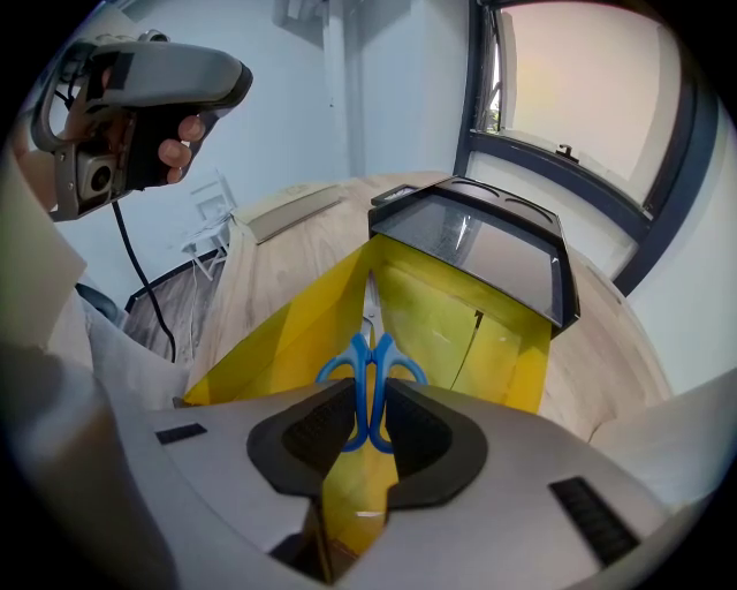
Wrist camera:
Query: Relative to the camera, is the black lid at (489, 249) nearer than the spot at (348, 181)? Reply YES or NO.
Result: YES.
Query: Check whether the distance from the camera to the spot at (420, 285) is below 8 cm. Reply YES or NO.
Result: NO.
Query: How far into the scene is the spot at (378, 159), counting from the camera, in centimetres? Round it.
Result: Its depth is about 103 cm.
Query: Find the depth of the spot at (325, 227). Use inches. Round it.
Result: It's about 12 in away.
